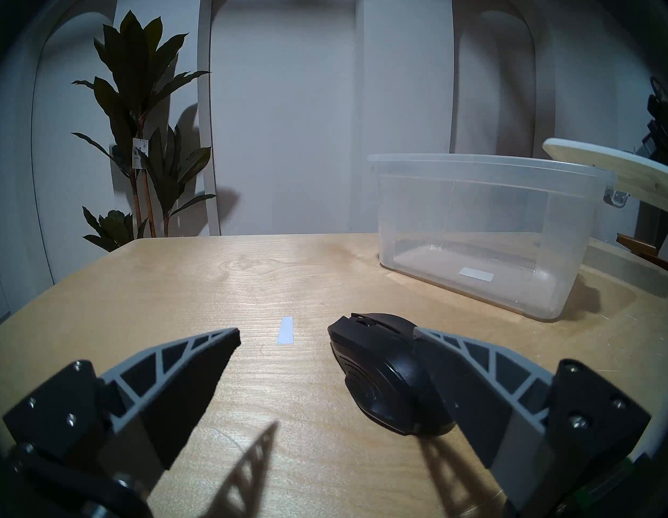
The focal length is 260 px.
point (534, 145) camera depth: 159.6 cm
point (319, 470) depth (from camera): 12.5 cm
camera range to point (388, 326): 19.4 cm
point (393, 332) depth value: 18.4 cm
point (107, 379) vs point (285, 141) nearer: point (107, 379)
